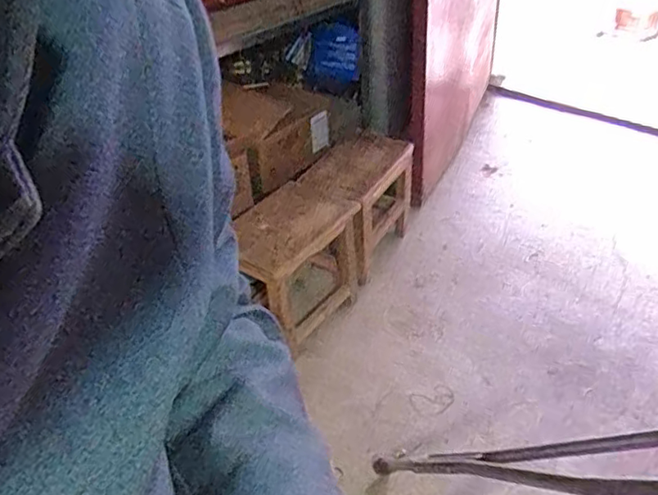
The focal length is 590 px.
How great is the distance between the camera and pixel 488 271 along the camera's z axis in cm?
147.3

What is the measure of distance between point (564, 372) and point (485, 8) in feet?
3.321

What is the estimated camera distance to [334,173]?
1314 mm

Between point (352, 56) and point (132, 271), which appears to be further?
point (352, 56)

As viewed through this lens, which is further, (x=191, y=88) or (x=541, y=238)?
(x=541, y=238)

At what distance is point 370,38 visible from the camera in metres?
1.663

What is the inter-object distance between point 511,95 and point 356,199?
3.889 feet

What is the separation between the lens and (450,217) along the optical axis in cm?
168.4

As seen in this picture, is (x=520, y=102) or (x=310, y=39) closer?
(x=310, y=39)

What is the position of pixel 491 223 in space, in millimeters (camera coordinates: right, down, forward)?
(453, -67, 1636)

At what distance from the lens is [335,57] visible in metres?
1.752

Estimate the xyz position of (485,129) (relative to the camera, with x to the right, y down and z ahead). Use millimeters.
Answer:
(601, -450, 2251)

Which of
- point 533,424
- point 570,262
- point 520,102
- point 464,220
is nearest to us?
point 533,424

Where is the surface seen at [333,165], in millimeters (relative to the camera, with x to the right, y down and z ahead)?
(10, -188, 1359)

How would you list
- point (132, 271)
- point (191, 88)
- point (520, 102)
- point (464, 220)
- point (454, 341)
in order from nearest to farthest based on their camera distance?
point (132, 271) < point (191, 88) < point (454, 341) < point (464, 220) < point (520, 102)

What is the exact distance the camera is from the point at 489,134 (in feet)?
7.477

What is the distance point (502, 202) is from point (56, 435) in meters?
1.615

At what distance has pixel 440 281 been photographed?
4.768 ft

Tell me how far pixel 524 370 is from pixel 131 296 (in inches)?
45.64

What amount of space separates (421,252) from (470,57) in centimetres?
67.1

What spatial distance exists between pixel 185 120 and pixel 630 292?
1395 mm

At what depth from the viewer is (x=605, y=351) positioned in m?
1.277

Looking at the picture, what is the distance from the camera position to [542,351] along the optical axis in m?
1.273
